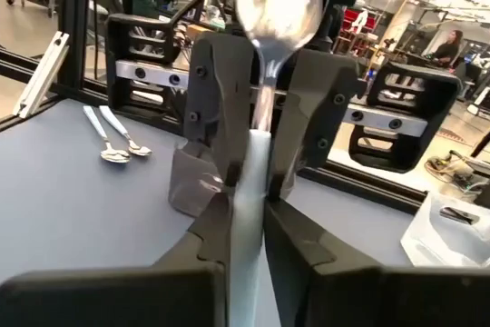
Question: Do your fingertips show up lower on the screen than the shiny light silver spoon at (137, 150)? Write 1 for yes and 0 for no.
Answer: 1

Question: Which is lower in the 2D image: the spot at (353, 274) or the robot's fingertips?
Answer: the spot at (353, 274)

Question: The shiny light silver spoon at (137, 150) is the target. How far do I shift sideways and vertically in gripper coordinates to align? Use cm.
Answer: left: 12.3, down: 7.7

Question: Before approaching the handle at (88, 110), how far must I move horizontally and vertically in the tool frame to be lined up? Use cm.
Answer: left: 21.7, down: 3.4

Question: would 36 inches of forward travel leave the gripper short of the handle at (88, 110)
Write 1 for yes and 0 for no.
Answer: 0

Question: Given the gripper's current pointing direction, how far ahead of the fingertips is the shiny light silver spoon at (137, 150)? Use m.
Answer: 0.305

